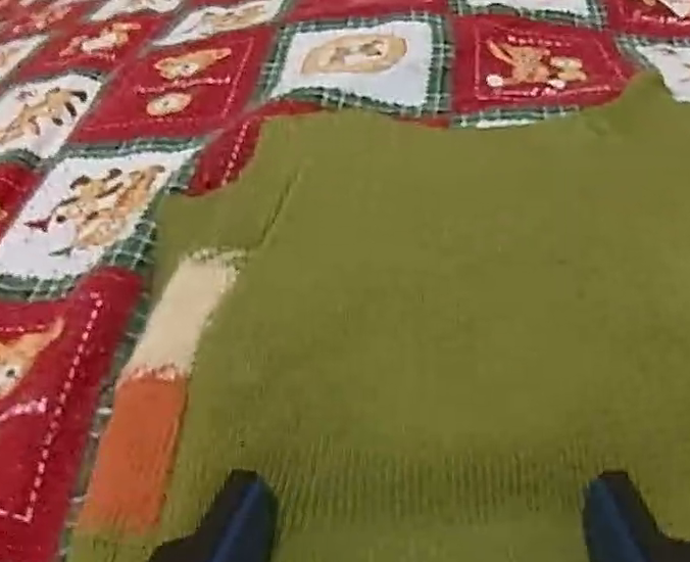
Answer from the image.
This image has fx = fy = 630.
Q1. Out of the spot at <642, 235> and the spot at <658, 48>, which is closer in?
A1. The spot at <642, 235>

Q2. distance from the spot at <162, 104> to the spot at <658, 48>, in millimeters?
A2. 260 millimetres

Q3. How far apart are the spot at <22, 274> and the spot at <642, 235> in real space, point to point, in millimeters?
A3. 205 millimetres

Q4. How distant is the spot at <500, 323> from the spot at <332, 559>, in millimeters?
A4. 64 millimetres

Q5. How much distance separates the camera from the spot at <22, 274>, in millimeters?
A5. 209 millimetres

